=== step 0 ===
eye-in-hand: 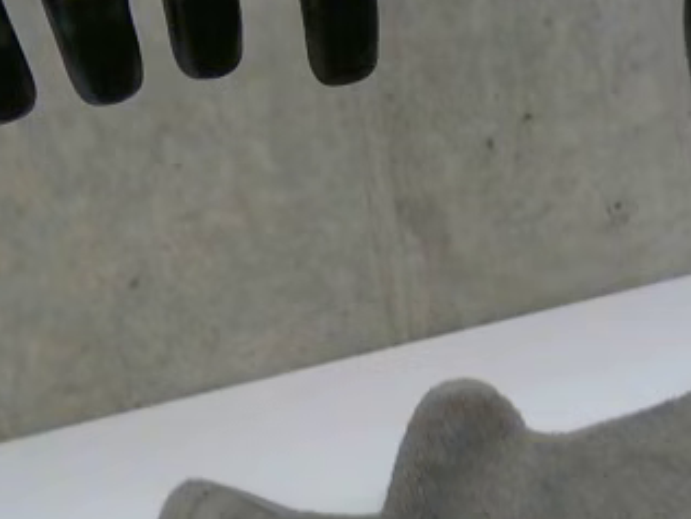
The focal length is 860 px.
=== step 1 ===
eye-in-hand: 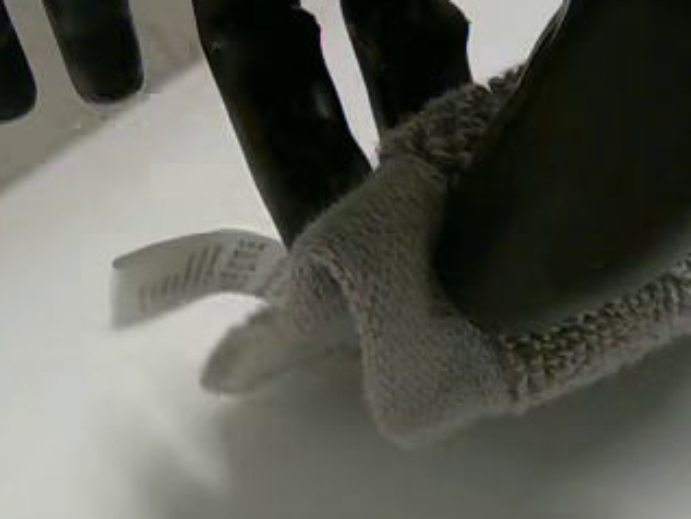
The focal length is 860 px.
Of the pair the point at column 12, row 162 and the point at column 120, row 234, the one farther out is the point at column 12, row 162.
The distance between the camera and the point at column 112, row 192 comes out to 49.1cm.
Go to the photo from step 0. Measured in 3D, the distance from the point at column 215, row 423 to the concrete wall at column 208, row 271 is 13.3cm.
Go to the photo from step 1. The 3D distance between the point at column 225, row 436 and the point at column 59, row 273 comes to 20.4cm.
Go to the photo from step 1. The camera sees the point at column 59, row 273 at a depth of 41.5cm.
